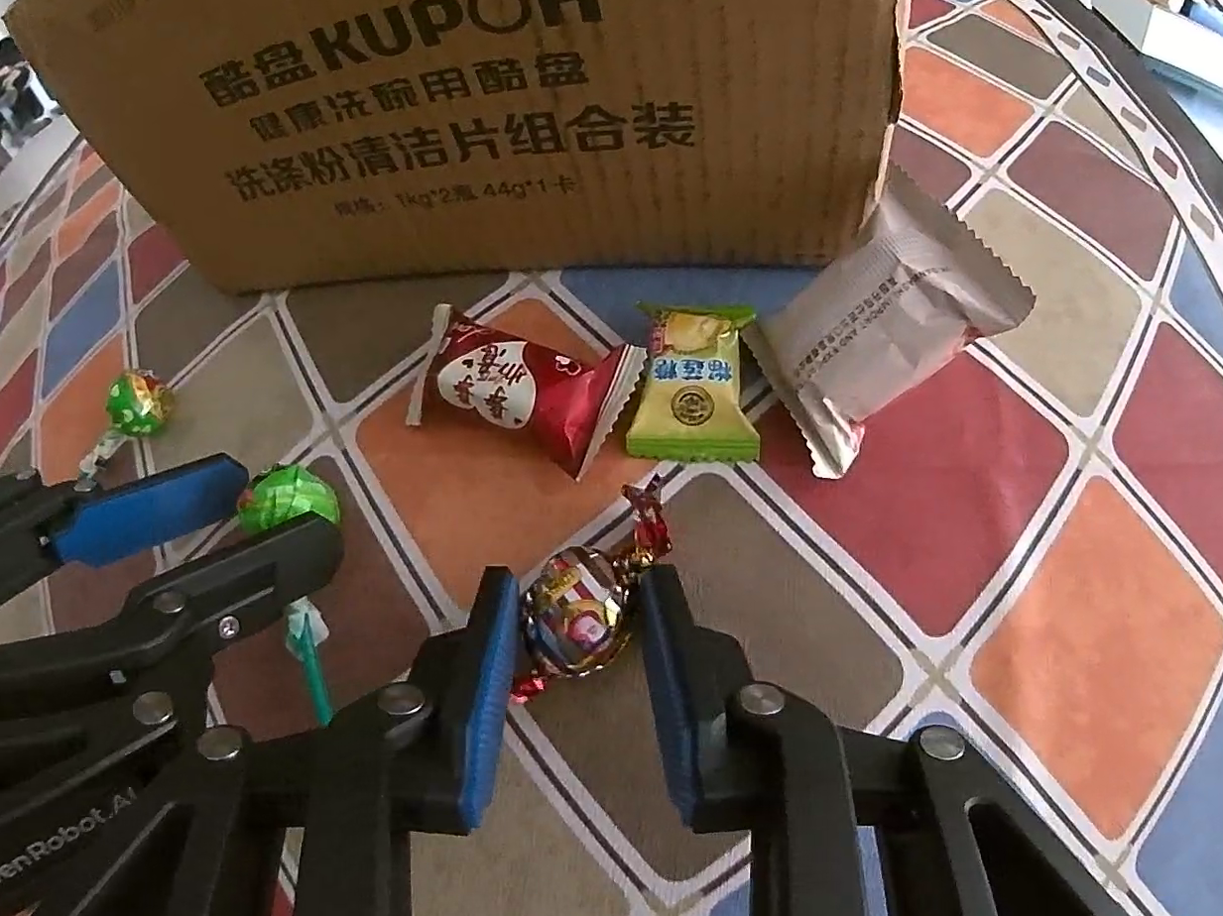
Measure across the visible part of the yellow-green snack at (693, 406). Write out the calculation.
Actual size ≈ 3.7 cm
Edges: (692, 461), (695, 307)
Apparent size = √((695 − 692)² + (461 − 307)²) = 154 px
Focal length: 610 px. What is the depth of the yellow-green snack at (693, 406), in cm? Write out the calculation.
Depth = focal length × actual size / apparent size = 610 × 3.7 / 154 = 14.7 cm
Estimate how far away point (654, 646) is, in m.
0.095
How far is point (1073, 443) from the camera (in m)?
0.120
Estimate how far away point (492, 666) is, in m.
0.085
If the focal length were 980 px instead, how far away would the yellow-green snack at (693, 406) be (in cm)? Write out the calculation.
Depth = focal length × actual size / apparent size = 980 × 3.7 / 154 = 23.5 cm
